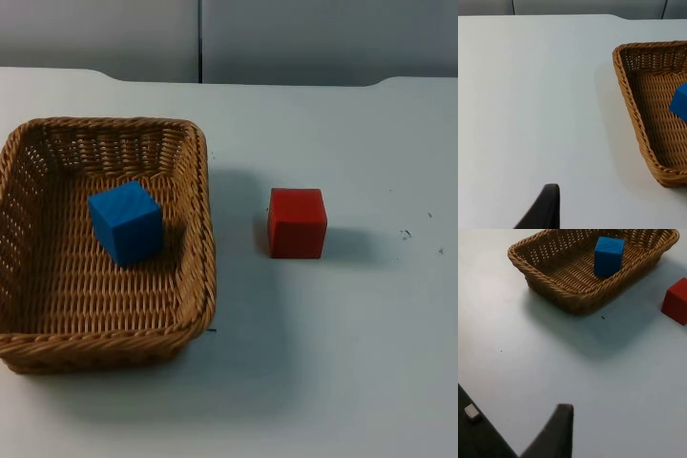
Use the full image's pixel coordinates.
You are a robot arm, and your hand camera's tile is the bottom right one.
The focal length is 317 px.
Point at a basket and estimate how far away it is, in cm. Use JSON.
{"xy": [556, 286], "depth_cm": 49.2}
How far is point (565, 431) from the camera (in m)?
0.093
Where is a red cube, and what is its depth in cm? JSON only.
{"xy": [684, 300], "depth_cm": 51.2}
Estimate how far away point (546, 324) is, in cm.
53.4
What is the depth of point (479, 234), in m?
0.709
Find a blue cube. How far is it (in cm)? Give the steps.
Pixel: (607, 256)
Edges: (595, 255), (621, 259)
Span in pixels = √((621 − 595)² + (259 − 255)²) = 26 px
Real span ≈ 4.9 cm
Distance = focal length × real span / span in pixels = 317 × 4.9 / 26 = 59.7 cm
